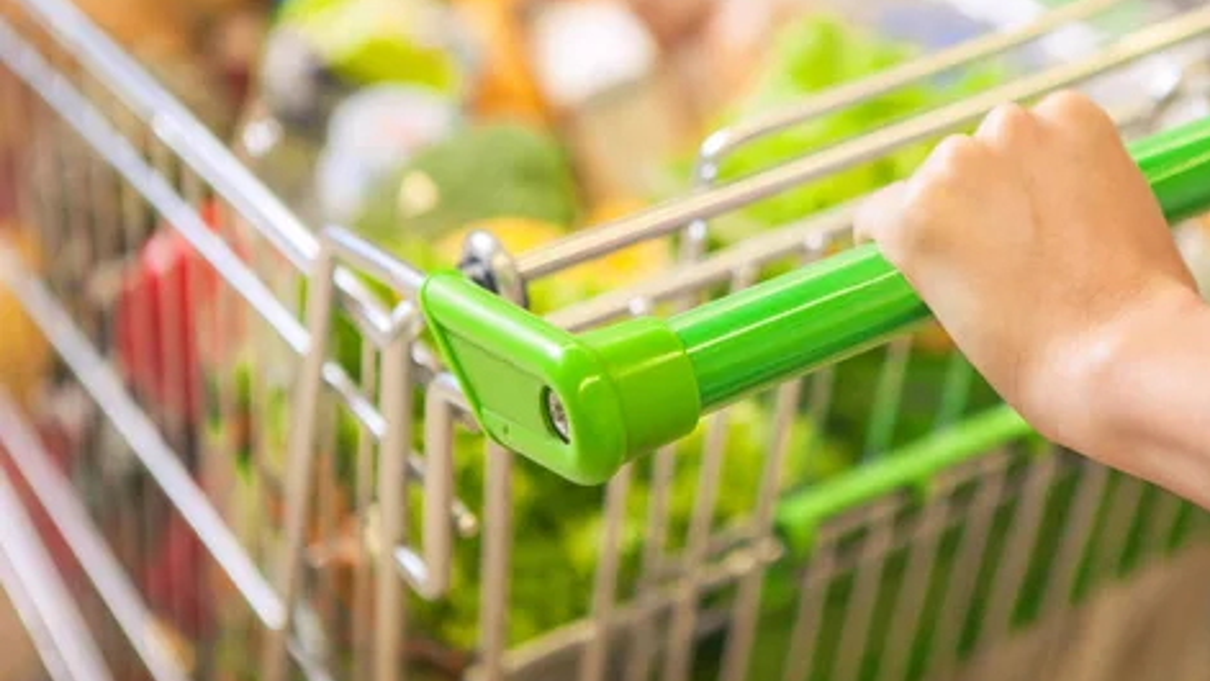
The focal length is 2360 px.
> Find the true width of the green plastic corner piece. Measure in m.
~0.038m
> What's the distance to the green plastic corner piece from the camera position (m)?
~0.640m
